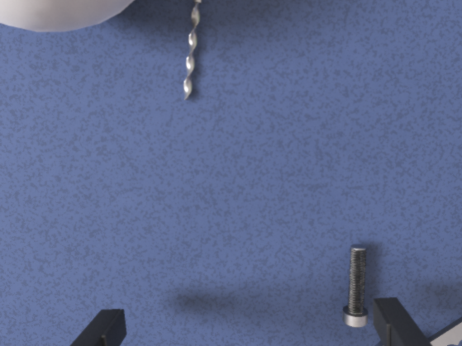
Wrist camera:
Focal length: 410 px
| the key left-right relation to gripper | Right. |
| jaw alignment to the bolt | Right by 3.9 cm, then up by 0.5 cm. |
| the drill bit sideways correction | Left by 1.9 cm. |
